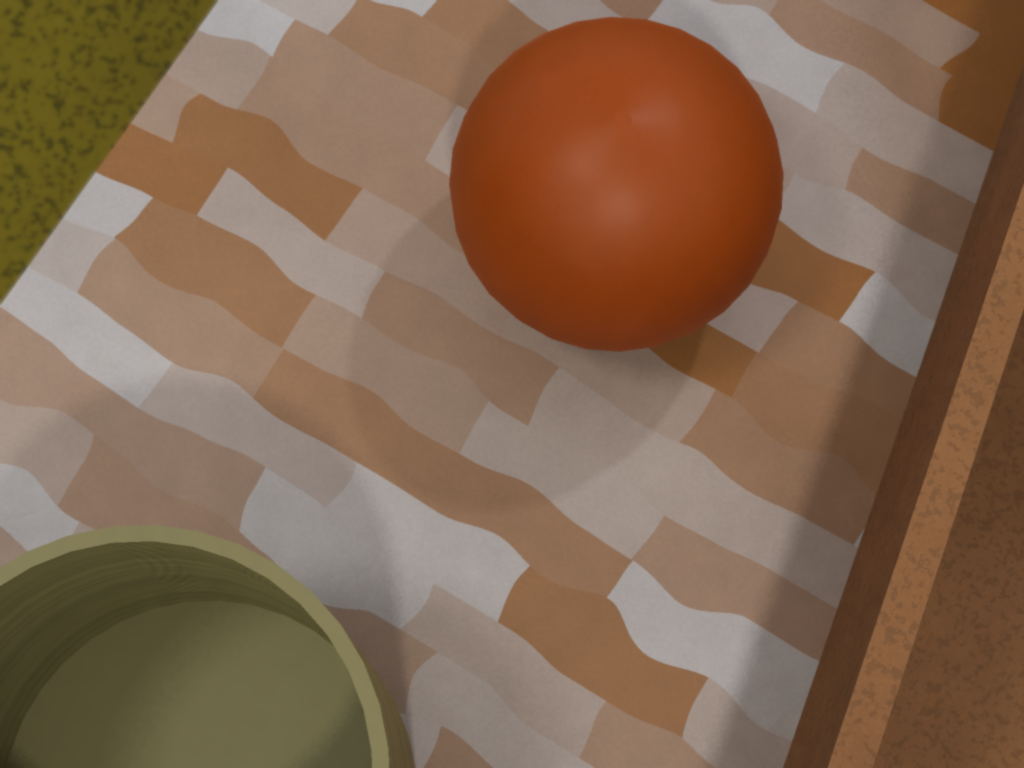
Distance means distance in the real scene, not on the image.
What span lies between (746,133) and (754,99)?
0.013 m

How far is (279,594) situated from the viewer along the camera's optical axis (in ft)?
1.185

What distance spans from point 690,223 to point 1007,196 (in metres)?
0.065

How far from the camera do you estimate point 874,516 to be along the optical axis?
0.407 meters

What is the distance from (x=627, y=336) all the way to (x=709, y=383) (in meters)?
0.046

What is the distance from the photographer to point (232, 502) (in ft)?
1.384

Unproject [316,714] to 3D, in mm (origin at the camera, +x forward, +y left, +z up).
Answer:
(406, 42, -71)

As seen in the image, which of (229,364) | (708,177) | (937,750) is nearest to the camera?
(708,177)

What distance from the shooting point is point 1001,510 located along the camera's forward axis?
0.416m

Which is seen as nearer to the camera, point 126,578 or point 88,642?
point 126,578

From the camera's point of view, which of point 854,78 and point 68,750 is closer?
point 68,750

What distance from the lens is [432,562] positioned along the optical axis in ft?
1.371

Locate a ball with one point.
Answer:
[616,184]

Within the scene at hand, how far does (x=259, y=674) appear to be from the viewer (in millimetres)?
408

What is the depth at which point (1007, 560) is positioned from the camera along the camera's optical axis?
41.3 centimetres

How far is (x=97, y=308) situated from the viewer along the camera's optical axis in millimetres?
434

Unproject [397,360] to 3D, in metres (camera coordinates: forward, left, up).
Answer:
(0.430, 0.026, 0.005)
